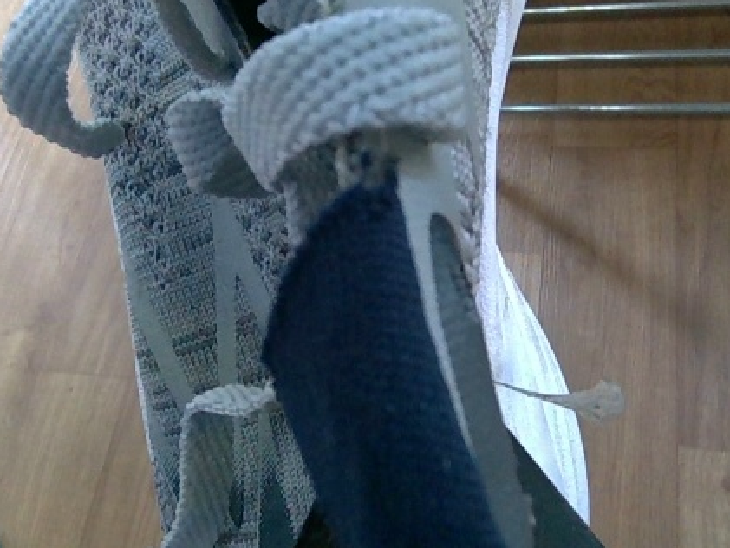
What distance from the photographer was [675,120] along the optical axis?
0.574 metres

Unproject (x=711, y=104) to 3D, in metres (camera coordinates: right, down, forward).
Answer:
(0.281, -0.137, 0.557)

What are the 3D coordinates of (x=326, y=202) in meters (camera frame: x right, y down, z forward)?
(-0.003, -0.006, 0.061)

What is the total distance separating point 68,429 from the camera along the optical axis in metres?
0.649

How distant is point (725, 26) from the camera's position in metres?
0.590

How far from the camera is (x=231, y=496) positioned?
0.103 m

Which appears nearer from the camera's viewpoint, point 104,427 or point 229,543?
point 229,543

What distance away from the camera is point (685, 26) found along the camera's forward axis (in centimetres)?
59.9

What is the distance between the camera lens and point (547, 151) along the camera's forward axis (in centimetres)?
59.1

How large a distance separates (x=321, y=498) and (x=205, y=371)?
51mm

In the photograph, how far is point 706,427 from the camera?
0.488 metres

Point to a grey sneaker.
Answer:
(172, 174)

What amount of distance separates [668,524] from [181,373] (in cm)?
45.7

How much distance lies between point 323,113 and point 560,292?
0.507m

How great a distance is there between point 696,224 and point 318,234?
0.548m

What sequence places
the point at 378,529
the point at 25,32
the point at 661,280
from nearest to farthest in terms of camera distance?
the point at 378,529 < the point at 25,32 < the point at 661,280

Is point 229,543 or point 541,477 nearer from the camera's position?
point 541,477

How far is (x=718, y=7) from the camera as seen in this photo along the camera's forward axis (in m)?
0.580
